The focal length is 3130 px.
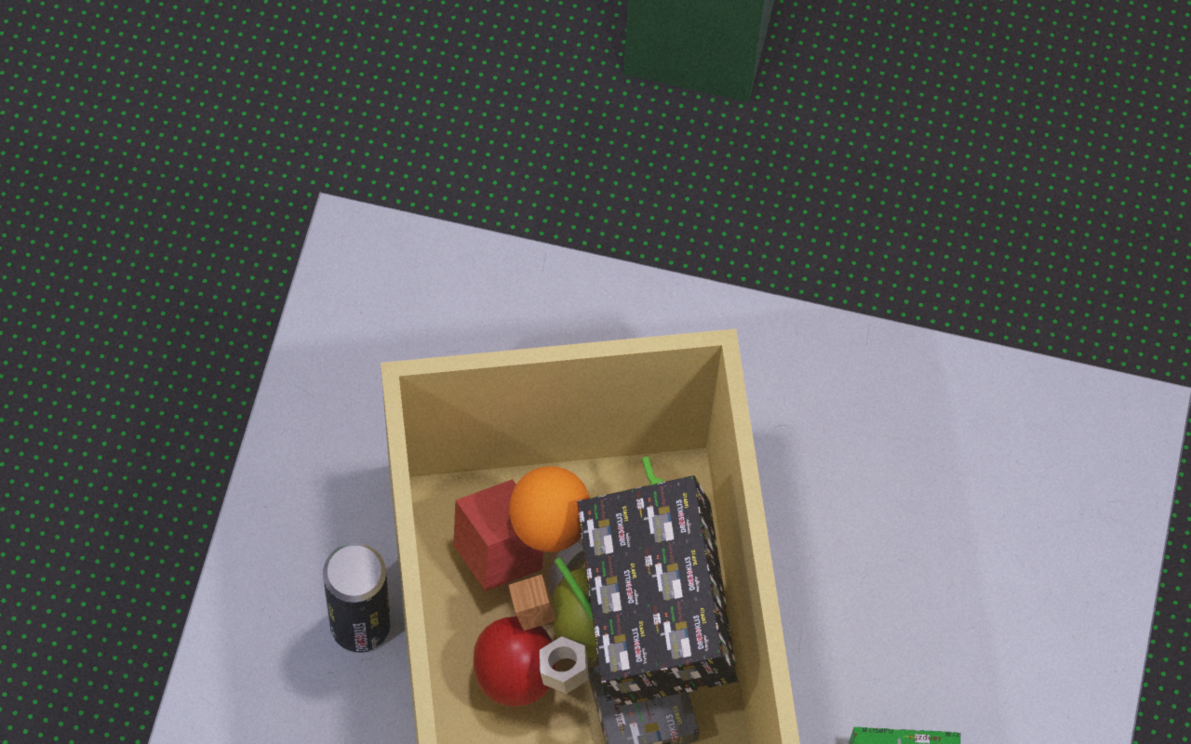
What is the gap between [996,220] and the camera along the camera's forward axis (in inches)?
146.67

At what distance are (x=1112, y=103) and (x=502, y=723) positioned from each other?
1439 mm

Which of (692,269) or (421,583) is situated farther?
(692,269)

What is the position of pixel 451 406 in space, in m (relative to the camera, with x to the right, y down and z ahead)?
(-0.123, 0.030, 2.680)

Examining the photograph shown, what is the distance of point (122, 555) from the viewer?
3.514 metres

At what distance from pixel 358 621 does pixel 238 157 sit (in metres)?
1.185

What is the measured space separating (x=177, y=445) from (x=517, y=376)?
102.3 cm

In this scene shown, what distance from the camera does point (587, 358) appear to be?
2.624m

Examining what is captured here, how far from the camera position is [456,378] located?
8.623 ft

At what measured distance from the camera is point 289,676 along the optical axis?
107.45 inches

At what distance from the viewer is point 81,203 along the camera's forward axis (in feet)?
12.137

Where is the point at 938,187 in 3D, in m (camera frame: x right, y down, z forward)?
(0.409, -0.221, 3.742)

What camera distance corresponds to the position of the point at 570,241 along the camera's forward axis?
12.130 feet

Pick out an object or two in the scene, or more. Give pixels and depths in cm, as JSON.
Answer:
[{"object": "can", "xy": [357, 597], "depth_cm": 262.1}, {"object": "block", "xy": [532, 603], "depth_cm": 264.8}]

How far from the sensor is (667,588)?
2.572 meters

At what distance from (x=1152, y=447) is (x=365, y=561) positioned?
73.6 cm

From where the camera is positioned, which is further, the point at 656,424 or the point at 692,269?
the point at 692,269

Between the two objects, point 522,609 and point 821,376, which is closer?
point 522,609
